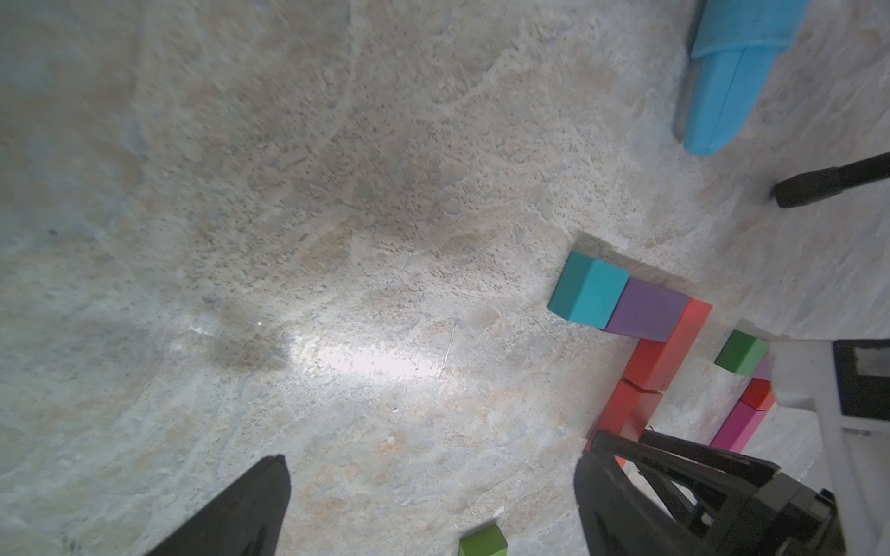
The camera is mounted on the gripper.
I'd like to know the width of the teal block. About 0.032m
